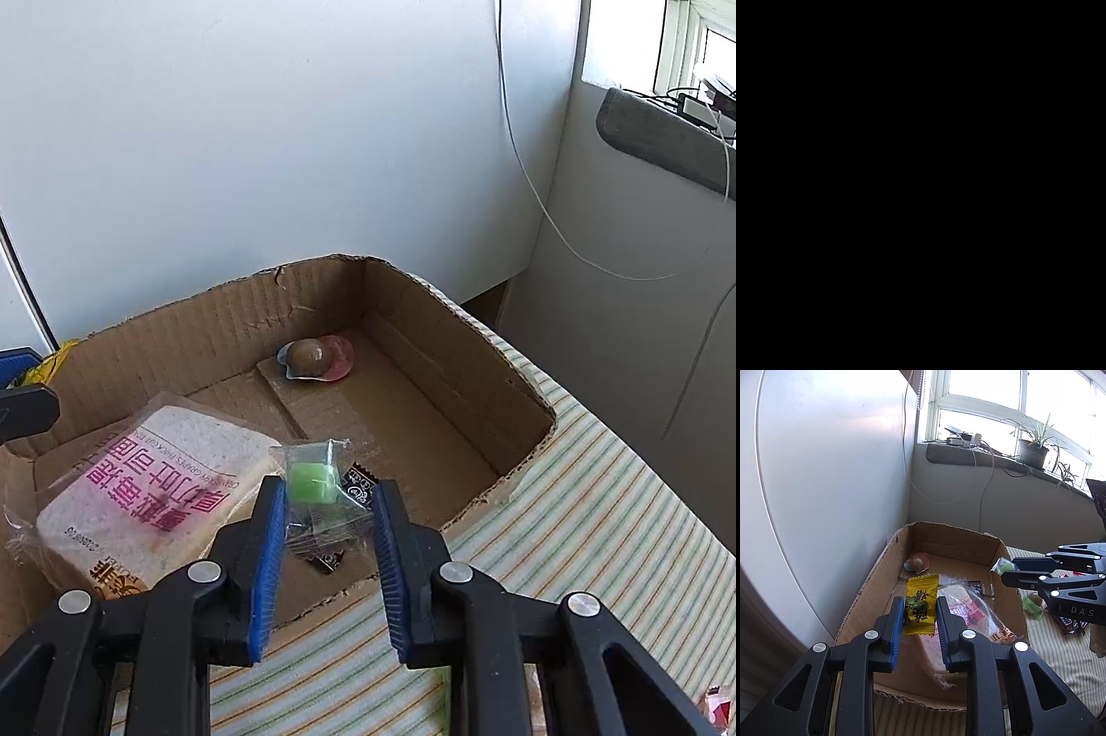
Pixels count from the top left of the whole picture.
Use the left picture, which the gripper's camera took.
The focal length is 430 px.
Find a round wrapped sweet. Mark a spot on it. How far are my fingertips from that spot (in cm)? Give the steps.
Where the fingertips would meet: pixel (329, 501), depth: about 12.9 cm
Round wrapped sweet: pixel (316, 358), depth: about 25.1 cm
Forward = object depth - fingertip depth = 25.1 - 12.9 = 12.2 cm
Right of the fingertips: about -0.7 cm
Down from the fingertips: about -5.1 cm
Straight-line distance = sqrt(forward^2 + right^2 + down^2) = sqrt(12.2^2 + (-0.7)^2 + (-5.1)^2) = 13.2 cm
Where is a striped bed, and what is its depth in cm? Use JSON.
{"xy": [635, 535], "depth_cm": 18.4}
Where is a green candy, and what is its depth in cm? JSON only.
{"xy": [313, 483], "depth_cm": 11.1}
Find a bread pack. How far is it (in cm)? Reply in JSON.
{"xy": [157, 492], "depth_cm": 15.7}
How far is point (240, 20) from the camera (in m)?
0.178
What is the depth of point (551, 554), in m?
0.185
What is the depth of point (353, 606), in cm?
17.3
